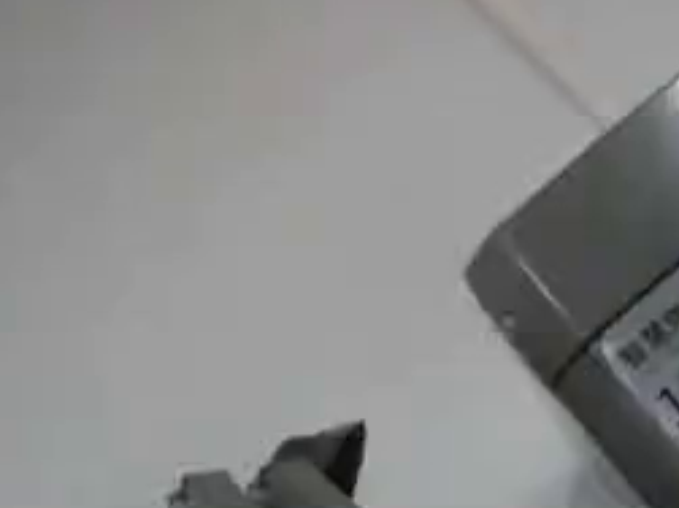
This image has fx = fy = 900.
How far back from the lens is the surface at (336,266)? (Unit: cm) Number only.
164.7
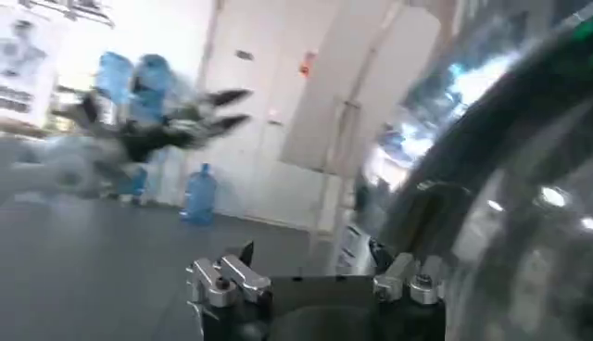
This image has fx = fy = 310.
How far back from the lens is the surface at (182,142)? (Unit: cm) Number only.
46.8
